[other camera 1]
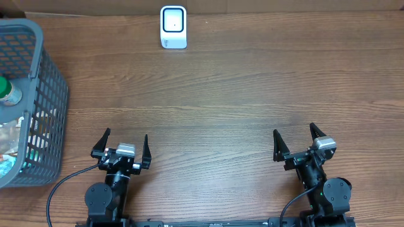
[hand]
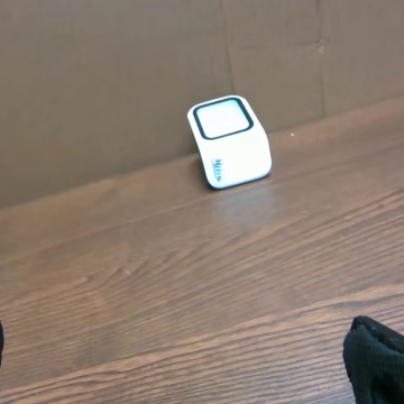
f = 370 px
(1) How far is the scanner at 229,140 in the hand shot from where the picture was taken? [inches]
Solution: About 18.8 inches from the camera.
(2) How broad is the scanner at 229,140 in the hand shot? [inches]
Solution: Just about 3.5 inches.
